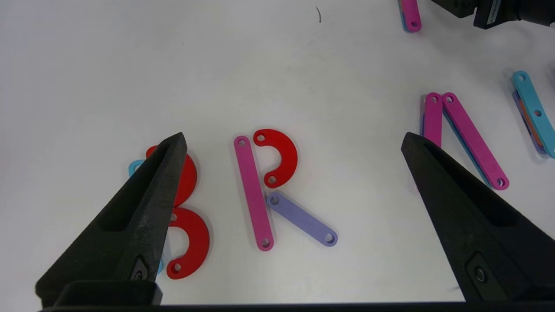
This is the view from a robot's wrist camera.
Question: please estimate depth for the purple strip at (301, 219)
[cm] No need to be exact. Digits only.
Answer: 30

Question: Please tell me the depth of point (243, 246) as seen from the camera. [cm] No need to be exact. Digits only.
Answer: 30

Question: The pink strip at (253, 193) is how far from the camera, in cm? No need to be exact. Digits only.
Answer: 31

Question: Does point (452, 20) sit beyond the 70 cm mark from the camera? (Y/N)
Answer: N

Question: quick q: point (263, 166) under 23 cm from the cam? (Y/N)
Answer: N

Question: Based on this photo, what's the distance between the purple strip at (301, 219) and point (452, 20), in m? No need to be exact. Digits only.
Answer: 0.35

